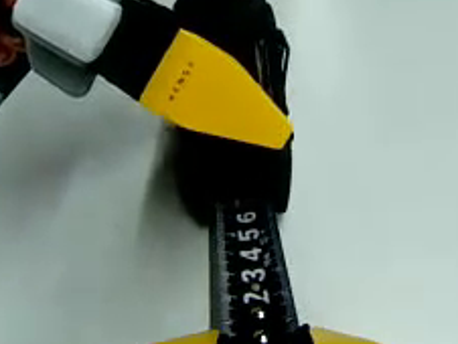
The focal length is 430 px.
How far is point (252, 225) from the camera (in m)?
0.16
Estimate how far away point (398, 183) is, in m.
0.19
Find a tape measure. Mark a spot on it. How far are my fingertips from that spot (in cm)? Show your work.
Where the fingertips would meet: at (282, 325), depth ≈ 12.5 cm
Tape measure: at (254, 312), depth ≈ 12.1 cm
Ahead = object depth − fingertip depth = 12.1 − 12.5 = -0.4 cm
Right of the fingertips ≈ -0.9 cm
Down from the fingertips ≈ -0.7 cm
Total distance = √(ahead² + right² + down²) = √((-0.4)² + (-0.9)² + (-0.7)²) = 1.2 cm
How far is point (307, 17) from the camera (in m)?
0.39
